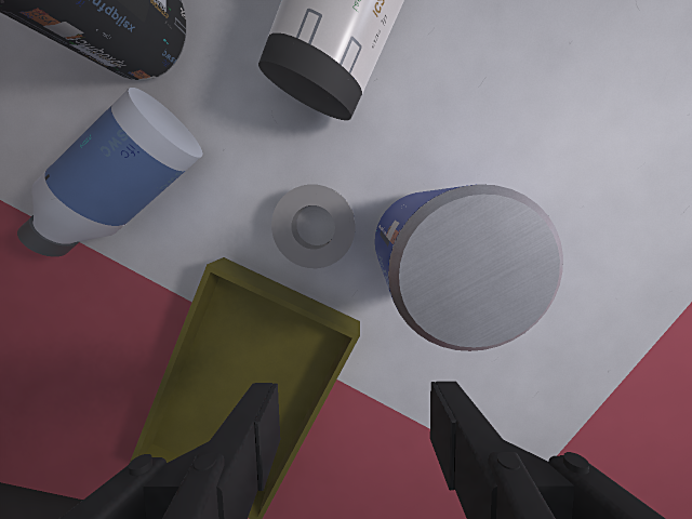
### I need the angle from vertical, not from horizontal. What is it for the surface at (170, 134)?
Around 1 degree.

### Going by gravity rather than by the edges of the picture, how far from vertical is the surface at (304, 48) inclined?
Around 88 degrees.

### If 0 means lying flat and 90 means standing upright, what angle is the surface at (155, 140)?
Around 32 degrees.

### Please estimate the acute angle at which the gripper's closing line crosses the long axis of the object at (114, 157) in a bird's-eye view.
Around 36 degrees.

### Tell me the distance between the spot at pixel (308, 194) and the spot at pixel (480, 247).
Around 12.7 cm.

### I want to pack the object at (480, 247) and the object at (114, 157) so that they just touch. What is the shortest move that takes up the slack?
Around 13.4 cm.

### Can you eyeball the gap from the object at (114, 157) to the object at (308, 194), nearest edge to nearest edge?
Around 6.1 cm.

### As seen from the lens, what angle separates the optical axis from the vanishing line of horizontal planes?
Around 78 degrees.

